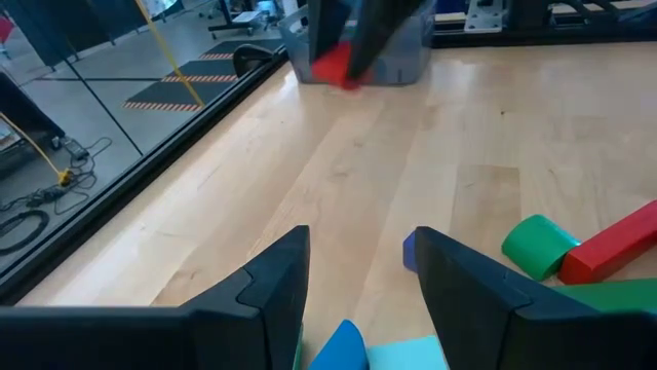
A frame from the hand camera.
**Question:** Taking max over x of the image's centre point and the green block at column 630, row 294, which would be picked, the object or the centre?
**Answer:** the object

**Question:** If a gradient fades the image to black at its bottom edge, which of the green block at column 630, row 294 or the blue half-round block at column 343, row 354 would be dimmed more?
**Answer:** the blue half-round block

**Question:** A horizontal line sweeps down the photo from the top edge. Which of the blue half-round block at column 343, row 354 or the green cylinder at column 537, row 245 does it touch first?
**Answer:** the green cylinder

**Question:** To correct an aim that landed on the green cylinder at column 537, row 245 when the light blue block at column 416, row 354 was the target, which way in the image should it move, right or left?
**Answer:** left

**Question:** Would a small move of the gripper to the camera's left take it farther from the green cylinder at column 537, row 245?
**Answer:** yes

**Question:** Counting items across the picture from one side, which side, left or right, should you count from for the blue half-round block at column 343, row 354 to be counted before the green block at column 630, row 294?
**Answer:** left

